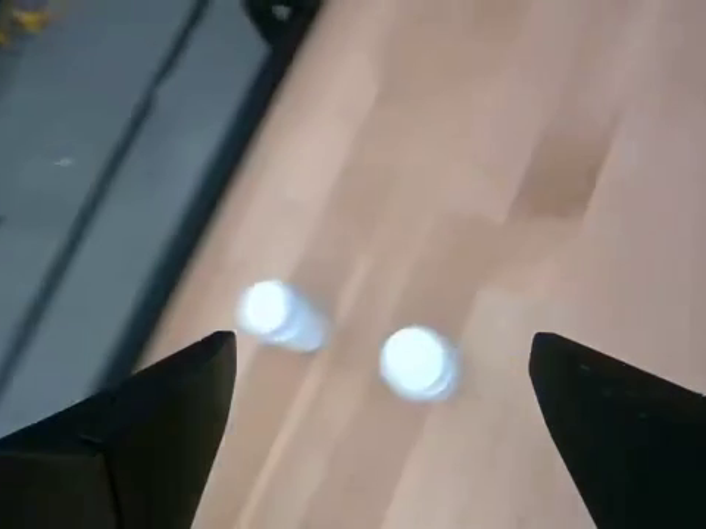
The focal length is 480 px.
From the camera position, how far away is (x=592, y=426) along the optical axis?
0.085m

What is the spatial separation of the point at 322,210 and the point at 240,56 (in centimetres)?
163.5

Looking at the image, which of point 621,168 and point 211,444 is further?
point 621,168

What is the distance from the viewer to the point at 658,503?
0.071 m

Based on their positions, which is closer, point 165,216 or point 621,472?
point 621,472

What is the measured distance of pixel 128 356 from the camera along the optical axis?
0.406m

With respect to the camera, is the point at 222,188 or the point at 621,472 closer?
the point at 621,472

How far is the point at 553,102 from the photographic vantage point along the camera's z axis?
0.377m

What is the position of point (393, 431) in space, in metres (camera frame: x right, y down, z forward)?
(0.027, 0.115, 0.330)

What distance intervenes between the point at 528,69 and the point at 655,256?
0.581 ft

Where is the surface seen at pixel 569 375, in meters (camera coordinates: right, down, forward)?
(0.040, 0.021, 0.091)

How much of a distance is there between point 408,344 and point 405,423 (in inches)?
3.34

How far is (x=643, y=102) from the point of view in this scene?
356 millimetres

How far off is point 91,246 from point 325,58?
5.166 feet

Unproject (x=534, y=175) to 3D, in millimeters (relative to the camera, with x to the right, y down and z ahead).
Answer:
(134, -66, 361)

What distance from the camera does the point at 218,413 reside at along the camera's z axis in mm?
95

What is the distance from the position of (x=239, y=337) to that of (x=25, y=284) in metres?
1.792

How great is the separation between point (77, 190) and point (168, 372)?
2.089m

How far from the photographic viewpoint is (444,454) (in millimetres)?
316

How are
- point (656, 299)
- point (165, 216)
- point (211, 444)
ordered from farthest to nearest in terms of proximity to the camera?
point (165, 216) > point (656, 299) > point (211, 444)

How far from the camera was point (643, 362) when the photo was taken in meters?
0.301

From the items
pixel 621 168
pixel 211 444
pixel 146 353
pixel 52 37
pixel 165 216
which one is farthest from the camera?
pixel 52 37

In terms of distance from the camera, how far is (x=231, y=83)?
5.800 ft
